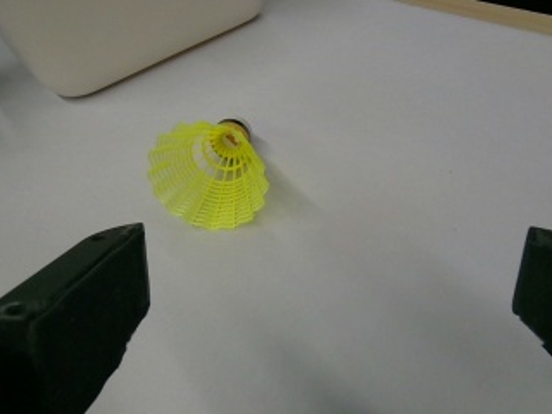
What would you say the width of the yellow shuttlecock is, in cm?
6.2
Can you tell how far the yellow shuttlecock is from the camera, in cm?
23.2
